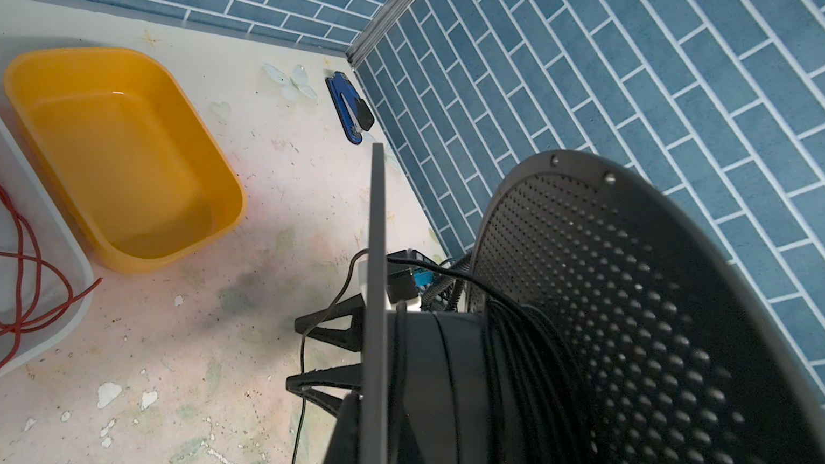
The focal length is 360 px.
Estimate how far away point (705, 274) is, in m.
0.070
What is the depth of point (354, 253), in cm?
62.3
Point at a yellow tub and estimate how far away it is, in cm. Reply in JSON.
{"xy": [137, 166], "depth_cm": 44.7}
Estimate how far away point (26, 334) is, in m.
0.305
